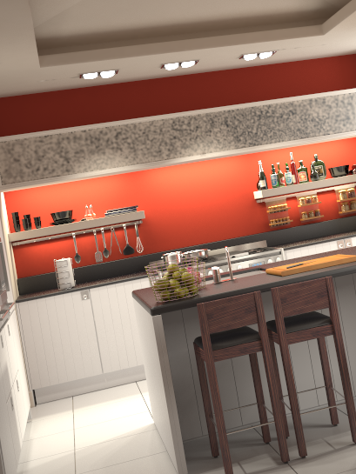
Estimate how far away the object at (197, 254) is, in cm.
828.2
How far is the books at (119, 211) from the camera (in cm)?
821.2
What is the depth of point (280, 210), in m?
8.743
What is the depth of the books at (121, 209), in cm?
823.8
